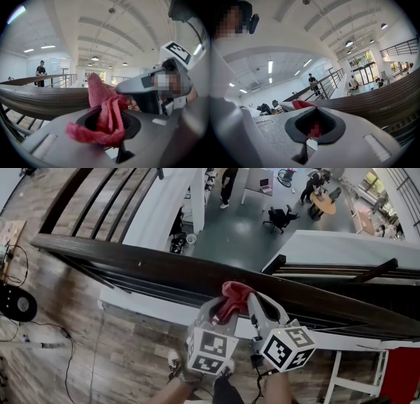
Tell me the depth offset from the point at (112, 36) to the point at (83, 42). Give it in meters. Number only. Answer: 0.40
Next: depth of the point at (121, 68) minus depth of the point at (132, 71). Give it in meters. Number only. Answer: 1.48
I want the one farther from the camera, the point at (129, 44) or the point at (114, 71). Answer: point at (114, 71)
From where this photo was taken, how far away is the point at (126, 47)? Give it in meters. Number only. Answer: 3.60
Find the distance between the point at (126, 47) and the point at (129, 44). Give it in meters. Number only. Answer: 0.49
